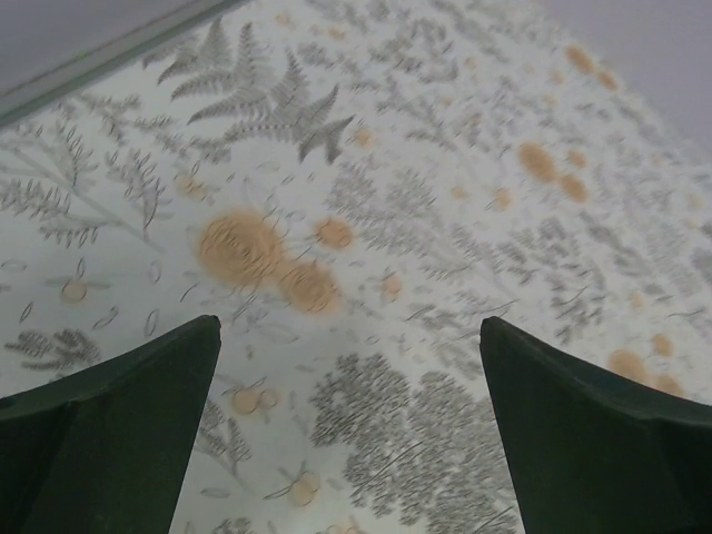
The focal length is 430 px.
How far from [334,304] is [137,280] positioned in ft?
0.319

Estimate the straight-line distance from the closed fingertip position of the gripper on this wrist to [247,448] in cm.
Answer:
8.5

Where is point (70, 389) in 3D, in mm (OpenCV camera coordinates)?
(-57, 23, 85)

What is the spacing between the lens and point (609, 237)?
362 millimetres

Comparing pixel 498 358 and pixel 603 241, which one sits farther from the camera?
pixel 603 241

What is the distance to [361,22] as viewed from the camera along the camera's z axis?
34.6cm

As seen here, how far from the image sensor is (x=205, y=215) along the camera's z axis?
227 millimetres

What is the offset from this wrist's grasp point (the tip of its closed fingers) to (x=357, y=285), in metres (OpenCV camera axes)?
(0.003, -0.012, 0.097)

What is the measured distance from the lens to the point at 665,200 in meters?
0.426

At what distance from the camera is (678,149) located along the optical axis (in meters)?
0.485

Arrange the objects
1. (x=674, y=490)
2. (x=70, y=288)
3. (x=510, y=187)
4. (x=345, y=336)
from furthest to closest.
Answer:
(x=510, y=187)
(x=345, y=336)
(x=70, y=288)
(x=674, y=490)

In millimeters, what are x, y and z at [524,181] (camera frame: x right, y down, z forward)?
(133, -73, 346)

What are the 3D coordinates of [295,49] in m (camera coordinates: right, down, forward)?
(-0.045, -0.158, 0.304)

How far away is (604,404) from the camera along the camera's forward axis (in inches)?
3.04

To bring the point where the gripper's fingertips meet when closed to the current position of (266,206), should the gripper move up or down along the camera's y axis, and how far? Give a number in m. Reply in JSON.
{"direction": "up", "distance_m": 0.056}

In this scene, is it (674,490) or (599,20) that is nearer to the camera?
(674,490)

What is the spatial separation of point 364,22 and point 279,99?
0.415 feet

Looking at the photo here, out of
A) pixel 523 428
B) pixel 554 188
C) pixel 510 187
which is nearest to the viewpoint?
pixel 523 428

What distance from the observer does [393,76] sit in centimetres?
33.5

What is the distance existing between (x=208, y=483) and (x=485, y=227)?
23.2 centimetres

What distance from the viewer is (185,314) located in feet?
0.665

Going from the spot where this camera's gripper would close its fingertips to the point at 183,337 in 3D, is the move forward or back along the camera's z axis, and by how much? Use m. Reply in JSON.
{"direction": "back", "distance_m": 0.027}

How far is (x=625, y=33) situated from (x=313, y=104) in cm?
40.6

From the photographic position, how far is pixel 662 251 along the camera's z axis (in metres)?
0.387

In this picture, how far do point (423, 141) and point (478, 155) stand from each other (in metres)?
0.051

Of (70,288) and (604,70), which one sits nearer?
(70,288)

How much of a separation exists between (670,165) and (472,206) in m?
0.304
